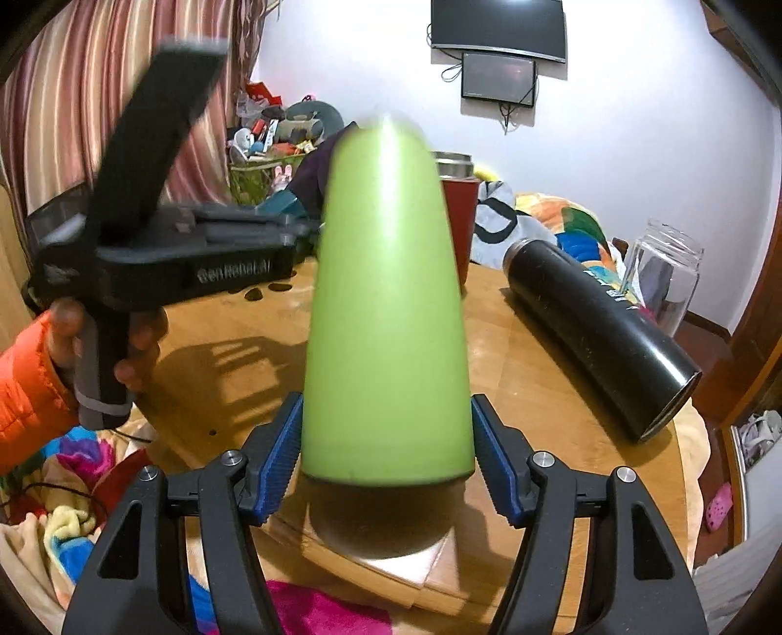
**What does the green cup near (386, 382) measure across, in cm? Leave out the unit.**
5.8

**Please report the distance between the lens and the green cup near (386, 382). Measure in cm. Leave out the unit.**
9.3

